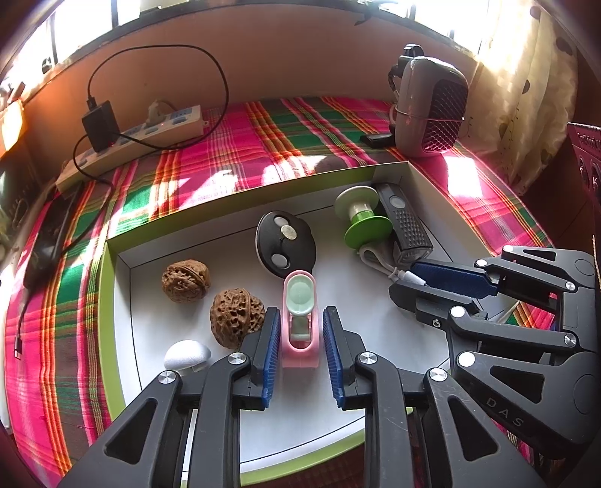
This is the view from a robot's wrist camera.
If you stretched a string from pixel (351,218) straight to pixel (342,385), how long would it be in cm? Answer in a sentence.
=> That's roughly 10.8 cm.
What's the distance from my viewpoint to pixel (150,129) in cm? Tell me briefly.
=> Roughly 23.2 cm from the viewpoint.
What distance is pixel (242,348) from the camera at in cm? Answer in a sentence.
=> The camera is 8.5 cm from pixel (242,348).
